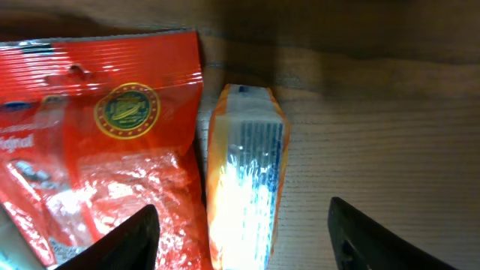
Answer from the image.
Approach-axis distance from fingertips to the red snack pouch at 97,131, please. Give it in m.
0.028 m
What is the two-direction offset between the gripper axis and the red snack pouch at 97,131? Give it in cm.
6.4 cm to the left, then 2.6 cm up
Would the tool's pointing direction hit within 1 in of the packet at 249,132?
No
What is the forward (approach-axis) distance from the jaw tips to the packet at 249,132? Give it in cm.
0.5 cm
